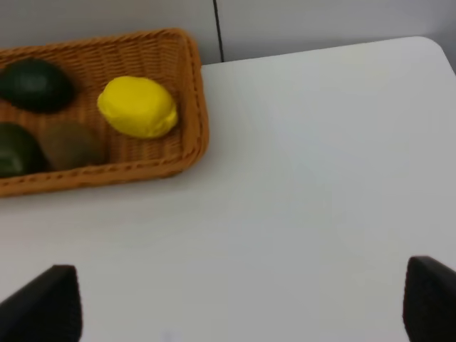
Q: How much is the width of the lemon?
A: Approximately 8.1 cm
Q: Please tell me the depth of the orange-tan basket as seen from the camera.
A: Approximately 44.4 cm
